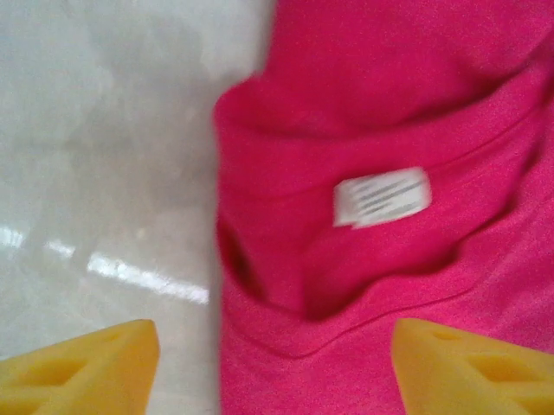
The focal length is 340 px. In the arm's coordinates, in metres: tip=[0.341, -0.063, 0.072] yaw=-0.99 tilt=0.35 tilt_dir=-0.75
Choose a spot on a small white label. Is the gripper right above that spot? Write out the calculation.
Small white label: at (362, 196)
Spot straight below the gripper: (236, 264)
Error right in the picture ≈ 0.042 m
Error up in the picture ≈ 0.027 m
Picture right, in the arm's axes = (cos(yaw), sin(yaw)) = (cos(-0.99), sin(-0.99)) = (0.549, -0.836)
Picture up, in the arm's axes = (-sin(yaw), cos(yaw)) = (0.836, 0.549)
Move = error right · picture right + error up · picture up = 0.042 · (0.549, -0.836) + 0.027 · (0.836, 0.549) = (0.046, -0.020) m
Goal = tip + move = (0.341, -0.063) + (0.046, -0.020) = (0.387, -0.083) m
Length of the move = √(0.046² + (-0.020)²) = 0.050 m
Lined up (within 0.02 m)? 0.050 ≥ 0.02, so no
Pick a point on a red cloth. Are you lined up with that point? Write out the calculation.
Red cloth: at (372, 86)
Spot straight below the gripper: (236, 264)
Error right in the picture ≈ 0.046 m
Error up in the picture ≈ 0.063 m
Picture right, in the arm's axes = (cos(yaw), sin(yaw)) = (cos(-0.99), sin(-0.99)) = (0.549, -0.836)
Picture up, in the arm's axes = (-sin(yaw), cos(yaw)) = (0.836, 0.549)
Move = error right · picture right + error up · picture up = 0.046 · (0.549, -0.836) + 0.063 · (0.836, 0.549) = (0.078, -0.004) m
Goal = tip + move = (0.341, -0.063) + (0.078, -0.004) = (0.419, -0.067) m
Length of the move = √(0.078² + (-0.004)²) = 0.078 m
Lined up (within 0.02 m)? 0.078 ≥ 0.02, so no
